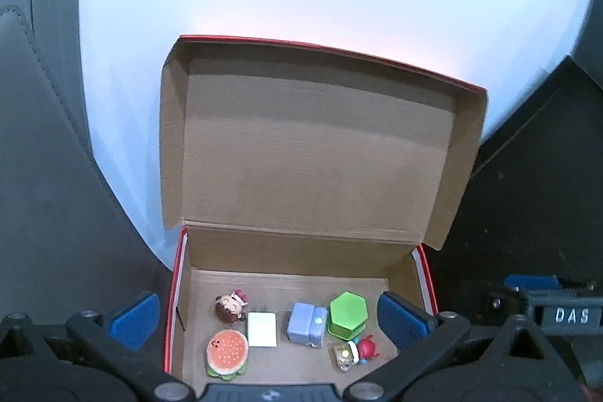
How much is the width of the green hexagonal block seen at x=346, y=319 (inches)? 2 inches
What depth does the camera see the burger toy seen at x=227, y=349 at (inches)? 15 inches
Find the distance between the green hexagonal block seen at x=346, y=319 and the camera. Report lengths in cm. 40 centimetres
